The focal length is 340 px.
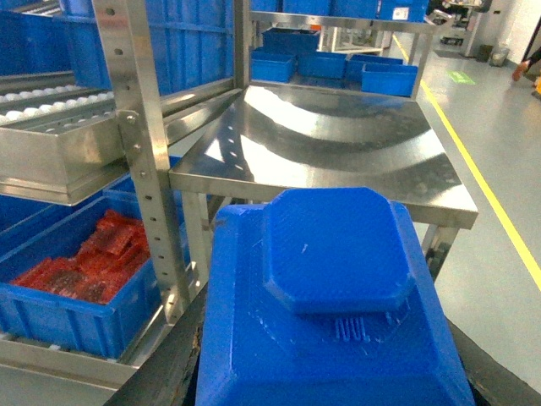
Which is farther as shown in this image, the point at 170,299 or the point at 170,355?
the point at 170,299

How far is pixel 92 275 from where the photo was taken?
895 millimetres

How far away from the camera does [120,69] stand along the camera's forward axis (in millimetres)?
478

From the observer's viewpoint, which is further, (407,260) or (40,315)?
(40,315)

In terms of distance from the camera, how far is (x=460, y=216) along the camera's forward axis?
0.569 metres

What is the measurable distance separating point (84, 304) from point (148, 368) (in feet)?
2.476

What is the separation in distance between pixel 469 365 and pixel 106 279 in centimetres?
94.7

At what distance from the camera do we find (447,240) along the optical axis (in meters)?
0.609

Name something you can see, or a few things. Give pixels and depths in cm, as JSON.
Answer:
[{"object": "rack", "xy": [139, 153], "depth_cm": 55.1}]

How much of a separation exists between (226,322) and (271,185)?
0.546 meters

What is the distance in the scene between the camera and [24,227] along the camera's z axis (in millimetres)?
965

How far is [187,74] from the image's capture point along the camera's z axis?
882 mm

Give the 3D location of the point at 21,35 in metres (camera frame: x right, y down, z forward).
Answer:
(-0.678, -0.467, 0.898)

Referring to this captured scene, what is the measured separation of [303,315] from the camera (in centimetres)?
6.1

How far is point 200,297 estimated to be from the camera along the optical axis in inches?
2.90

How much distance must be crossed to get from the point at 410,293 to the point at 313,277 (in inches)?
0.80

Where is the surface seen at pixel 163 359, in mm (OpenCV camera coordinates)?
(-21, 28, 63)

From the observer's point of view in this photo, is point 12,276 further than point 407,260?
Yes
